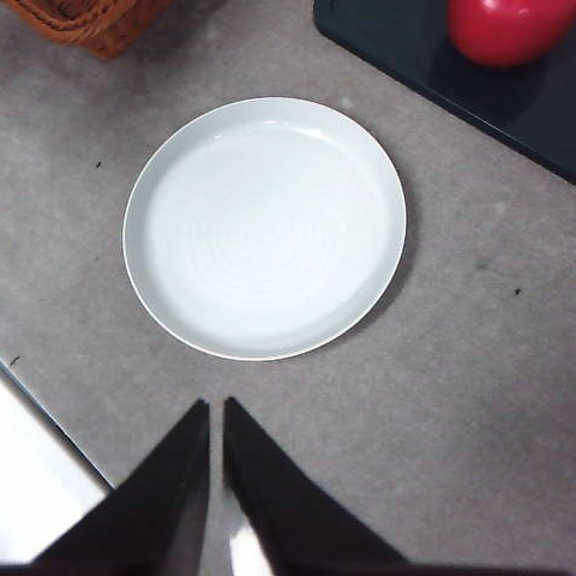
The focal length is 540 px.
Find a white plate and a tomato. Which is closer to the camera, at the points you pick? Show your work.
White plate: at (267, 215), depth ≈ 37.1 cm
Tomato: at (498, 33), depth ≈ 32.1 cm
Depths: 32.1 < 37.1
Closer: tomato
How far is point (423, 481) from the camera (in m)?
0.306
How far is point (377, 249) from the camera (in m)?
0.345
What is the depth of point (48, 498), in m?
0.351
